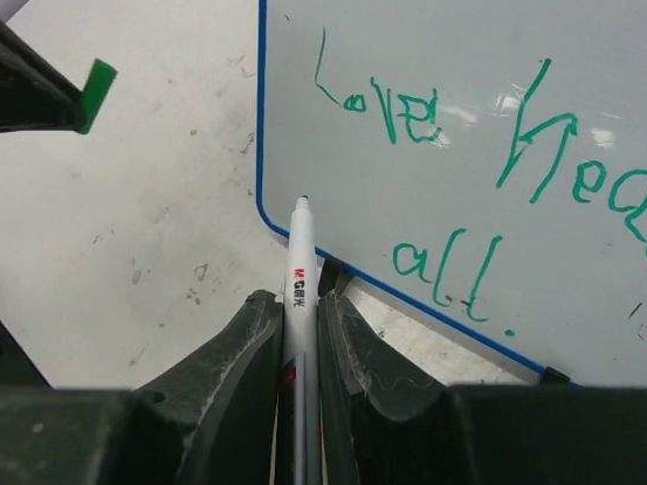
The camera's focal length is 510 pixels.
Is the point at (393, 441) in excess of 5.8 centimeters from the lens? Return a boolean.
False
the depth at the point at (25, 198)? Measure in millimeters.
493
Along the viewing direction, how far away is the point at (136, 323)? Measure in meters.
0.404
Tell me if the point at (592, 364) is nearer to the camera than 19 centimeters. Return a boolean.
False
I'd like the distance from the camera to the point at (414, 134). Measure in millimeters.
278
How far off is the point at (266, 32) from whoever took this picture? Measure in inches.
12.1
